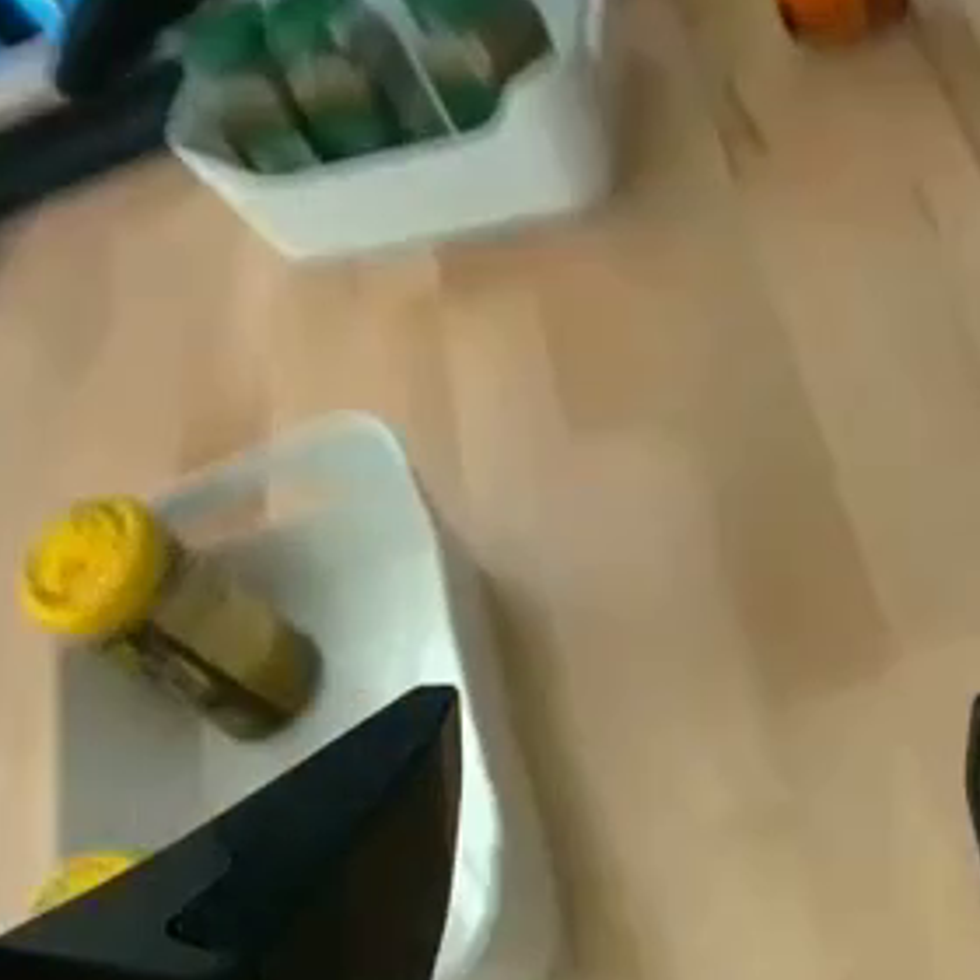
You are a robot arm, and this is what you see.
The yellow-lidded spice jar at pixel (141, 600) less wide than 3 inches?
Yes.
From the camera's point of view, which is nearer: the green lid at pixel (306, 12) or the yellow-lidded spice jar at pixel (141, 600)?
yellow-lidded spice jar
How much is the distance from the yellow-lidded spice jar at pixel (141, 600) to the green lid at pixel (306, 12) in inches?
11.1
